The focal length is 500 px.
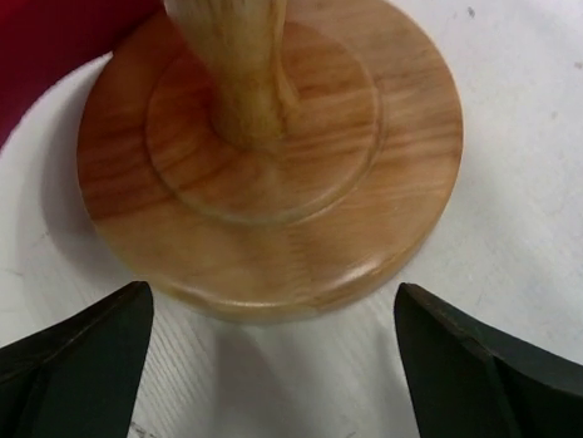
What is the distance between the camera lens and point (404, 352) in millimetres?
138

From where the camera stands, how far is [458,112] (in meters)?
0.188

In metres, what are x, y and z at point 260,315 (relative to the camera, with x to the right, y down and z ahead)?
(-0.011, 0.034, 0.172)

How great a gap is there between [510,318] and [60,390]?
15.4cm

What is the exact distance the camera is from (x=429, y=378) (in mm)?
116

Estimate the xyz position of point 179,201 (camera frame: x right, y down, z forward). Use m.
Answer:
(-0.041, -0.006, 0.180)

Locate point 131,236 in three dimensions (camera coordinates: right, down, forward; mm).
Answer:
(-59, 6, 179)

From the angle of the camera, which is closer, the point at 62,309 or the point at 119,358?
the point at 119,358

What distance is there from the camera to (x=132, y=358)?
129mm

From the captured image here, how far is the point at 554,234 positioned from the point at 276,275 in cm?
10.9

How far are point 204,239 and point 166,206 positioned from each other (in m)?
0.020

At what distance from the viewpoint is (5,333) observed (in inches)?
7.59

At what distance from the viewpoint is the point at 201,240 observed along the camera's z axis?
0.175 metres

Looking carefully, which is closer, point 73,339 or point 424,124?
point 73,339

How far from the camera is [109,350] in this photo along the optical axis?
0.365 ft

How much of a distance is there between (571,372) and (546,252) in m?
0.121

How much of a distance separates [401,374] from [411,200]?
0.204ft

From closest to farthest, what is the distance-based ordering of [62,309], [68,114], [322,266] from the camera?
1. [322,266]
2. [62,309]
3. [68,114]

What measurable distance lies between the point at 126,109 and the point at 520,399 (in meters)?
0.174

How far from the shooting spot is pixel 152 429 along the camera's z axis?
0.576 feet

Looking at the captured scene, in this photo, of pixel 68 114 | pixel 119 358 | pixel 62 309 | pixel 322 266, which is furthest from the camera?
pixel 68 114

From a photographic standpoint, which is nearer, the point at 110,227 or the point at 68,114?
the point at 110,227

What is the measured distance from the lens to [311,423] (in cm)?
17.3
